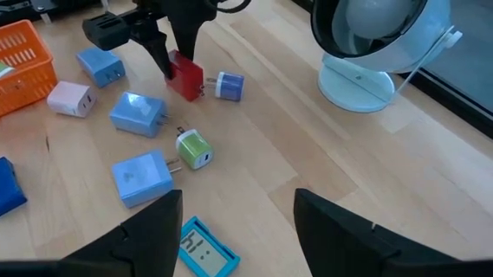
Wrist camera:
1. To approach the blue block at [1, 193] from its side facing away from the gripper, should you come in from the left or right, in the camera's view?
Left
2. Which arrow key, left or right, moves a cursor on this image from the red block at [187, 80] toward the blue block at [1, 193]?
Left
